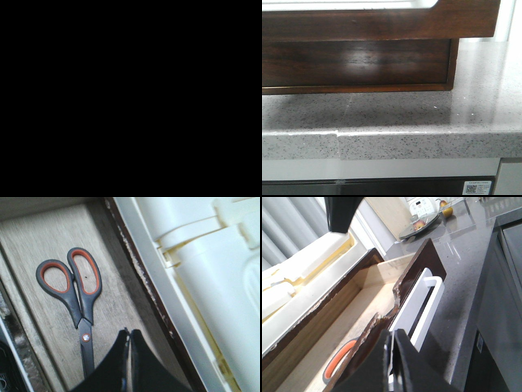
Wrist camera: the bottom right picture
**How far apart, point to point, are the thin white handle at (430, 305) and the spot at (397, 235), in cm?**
104 cm

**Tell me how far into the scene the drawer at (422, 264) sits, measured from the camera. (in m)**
0.31 m

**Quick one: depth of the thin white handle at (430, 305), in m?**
0.24 m

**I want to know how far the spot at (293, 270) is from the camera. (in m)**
0.31 m

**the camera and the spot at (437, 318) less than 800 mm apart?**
Yes

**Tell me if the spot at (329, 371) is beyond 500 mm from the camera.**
No

